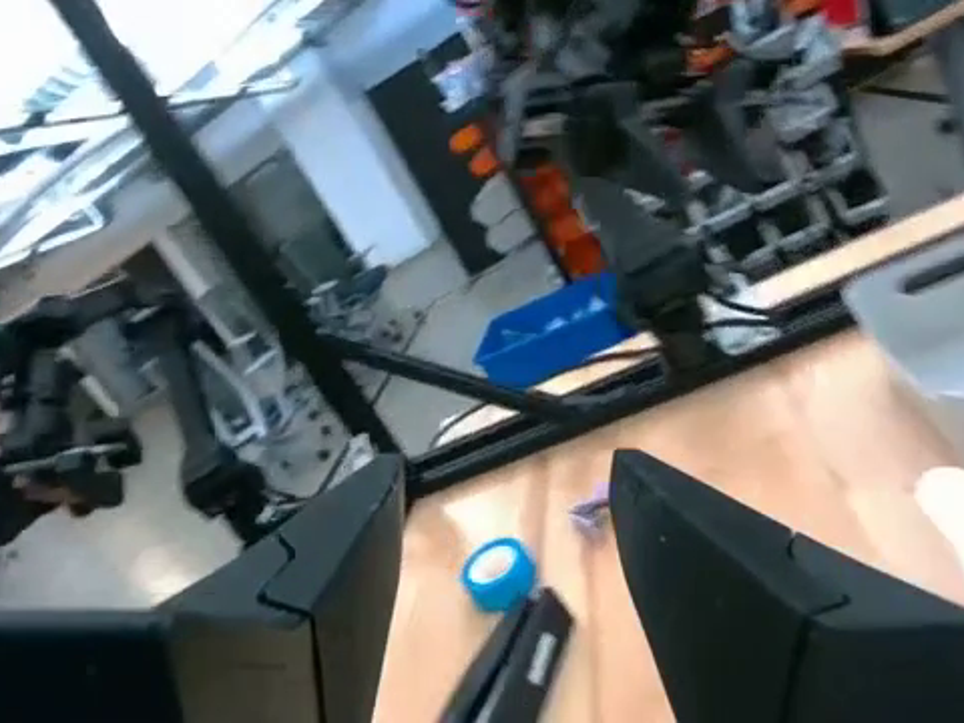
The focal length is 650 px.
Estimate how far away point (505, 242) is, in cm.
279.5
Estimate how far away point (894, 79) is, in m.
3.633
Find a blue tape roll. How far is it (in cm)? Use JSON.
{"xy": [501, 571], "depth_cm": 54.0}
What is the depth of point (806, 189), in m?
2.046
